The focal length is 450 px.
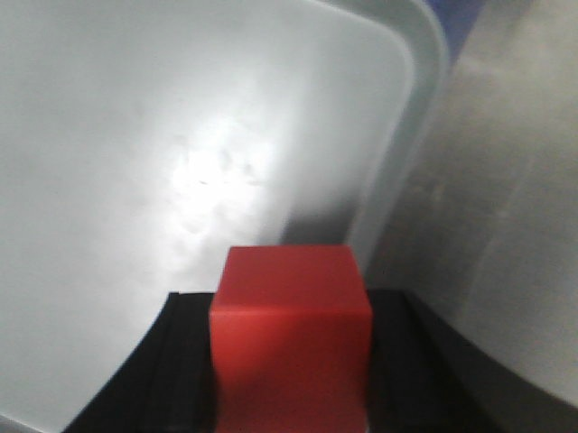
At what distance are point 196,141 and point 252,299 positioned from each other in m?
0.117

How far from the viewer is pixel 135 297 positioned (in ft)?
0.673

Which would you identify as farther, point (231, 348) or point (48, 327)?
point (48, 327)

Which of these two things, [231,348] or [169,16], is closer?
[231,348]

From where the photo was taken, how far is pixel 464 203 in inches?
7.77

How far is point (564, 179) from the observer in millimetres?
194

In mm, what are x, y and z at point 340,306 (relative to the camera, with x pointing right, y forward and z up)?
(11, 93, -22)

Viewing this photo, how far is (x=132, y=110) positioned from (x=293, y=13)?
0.267 feet

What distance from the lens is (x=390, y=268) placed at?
0.659 feet

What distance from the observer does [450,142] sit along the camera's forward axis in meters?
0.195

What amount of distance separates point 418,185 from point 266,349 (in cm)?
12.7

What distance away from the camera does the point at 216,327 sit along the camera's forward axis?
0.300ft

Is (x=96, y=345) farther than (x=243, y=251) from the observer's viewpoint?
Yes

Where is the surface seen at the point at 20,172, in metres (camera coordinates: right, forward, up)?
(-0.121, 0.203, 0.013)

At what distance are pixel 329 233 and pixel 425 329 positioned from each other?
10.8cm

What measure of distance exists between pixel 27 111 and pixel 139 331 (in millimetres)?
111

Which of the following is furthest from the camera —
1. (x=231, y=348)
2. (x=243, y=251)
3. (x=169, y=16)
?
(x=169, y=16)

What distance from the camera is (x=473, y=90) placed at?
0.194 meters

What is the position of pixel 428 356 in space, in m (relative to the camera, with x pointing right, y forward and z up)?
(0.027, 0.087, -0.030)

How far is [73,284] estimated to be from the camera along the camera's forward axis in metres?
0.206

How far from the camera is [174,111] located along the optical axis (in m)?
0.197

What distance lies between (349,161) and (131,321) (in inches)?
4.84

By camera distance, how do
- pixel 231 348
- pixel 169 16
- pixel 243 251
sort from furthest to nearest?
pixel 169 16 → pixel 243 251 → pixel 231 348
